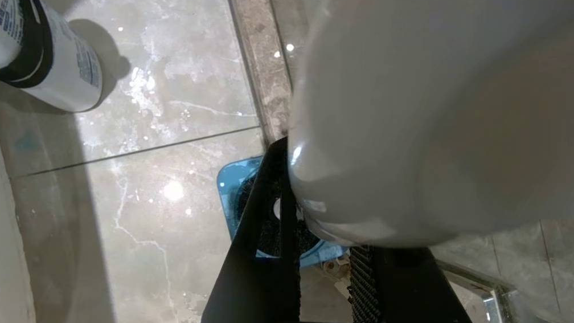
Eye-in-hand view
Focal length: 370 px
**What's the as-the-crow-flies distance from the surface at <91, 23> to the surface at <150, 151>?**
181mm

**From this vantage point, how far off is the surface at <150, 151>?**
464mm

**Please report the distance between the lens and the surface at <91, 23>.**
469mm

